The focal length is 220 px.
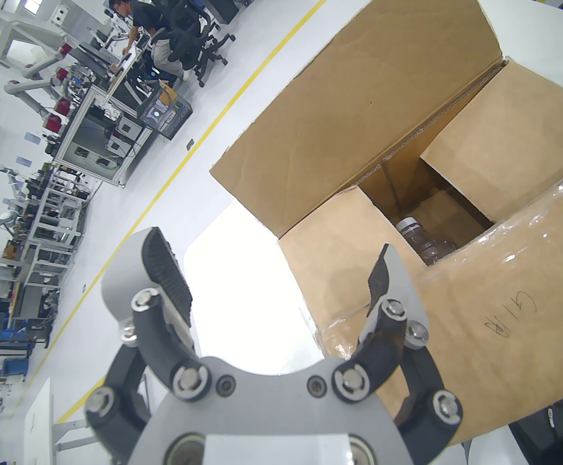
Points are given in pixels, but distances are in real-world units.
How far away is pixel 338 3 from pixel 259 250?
86.83 inches

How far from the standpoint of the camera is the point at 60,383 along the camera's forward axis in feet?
8.43

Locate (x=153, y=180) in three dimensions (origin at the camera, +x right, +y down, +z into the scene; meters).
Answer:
(-1.544, -0.627, 2.495)

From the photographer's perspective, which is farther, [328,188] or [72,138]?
[72,138]

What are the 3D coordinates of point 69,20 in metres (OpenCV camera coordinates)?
(-4.916, -4.927, 4.102)

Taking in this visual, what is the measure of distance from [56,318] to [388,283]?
5474 millimetres

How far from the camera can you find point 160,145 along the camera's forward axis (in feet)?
8.80

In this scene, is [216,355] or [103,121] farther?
[103,121]

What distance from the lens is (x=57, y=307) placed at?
3.54 metres

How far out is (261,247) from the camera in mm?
512

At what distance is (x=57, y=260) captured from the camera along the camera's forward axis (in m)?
3.71

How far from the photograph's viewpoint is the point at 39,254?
355.3 cm

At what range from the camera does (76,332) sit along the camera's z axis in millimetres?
2650

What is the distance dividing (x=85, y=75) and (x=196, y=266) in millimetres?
3291

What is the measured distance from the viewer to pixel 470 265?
6.48 inches

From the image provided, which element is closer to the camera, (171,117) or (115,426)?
(115,426)

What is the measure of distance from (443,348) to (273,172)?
230mm
